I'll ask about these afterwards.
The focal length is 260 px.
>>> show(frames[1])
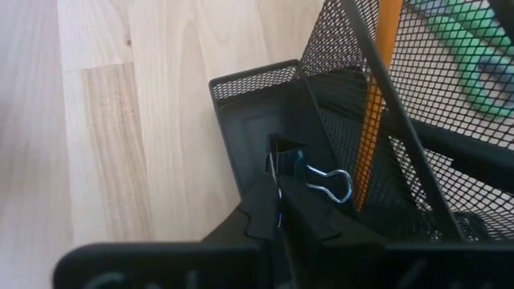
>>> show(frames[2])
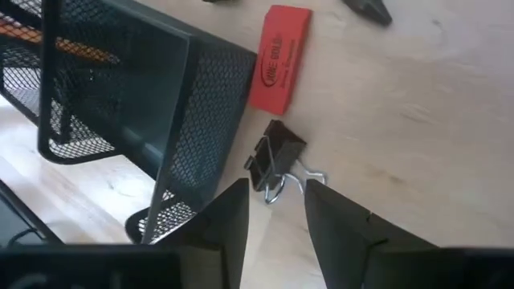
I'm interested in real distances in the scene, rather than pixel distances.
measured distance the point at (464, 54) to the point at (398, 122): 3.2 cm
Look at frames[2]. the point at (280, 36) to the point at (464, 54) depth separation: 2.6 cm
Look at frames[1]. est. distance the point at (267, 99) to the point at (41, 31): 16.7 cm
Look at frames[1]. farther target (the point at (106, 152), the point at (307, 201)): the point at (106, 152)
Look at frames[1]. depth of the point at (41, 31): 18.2 cm
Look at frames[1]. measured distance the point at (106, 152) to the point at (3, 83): 8.6 cm
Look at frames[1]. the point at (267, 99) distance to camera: 17.7 cm
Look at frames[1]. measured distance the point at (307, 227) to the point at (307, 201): 1.0 cm
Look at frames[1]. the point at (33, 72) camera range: 17.6 cm
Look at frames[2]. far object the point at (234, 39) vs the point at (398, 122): the point at (234, 39)
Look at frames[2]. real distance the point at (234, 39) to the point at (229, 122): 4.5 cm
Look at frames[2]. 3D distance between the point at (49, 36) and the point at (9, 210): 36.4 cm
